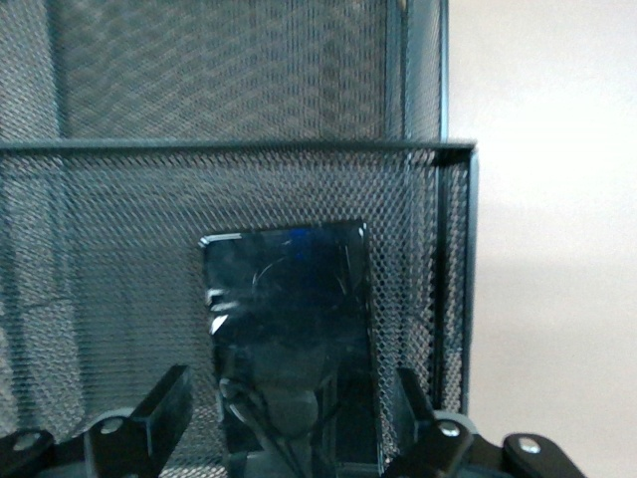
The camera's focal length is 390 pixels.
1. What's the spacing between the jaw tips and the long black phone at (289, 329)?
2.3 centimeters
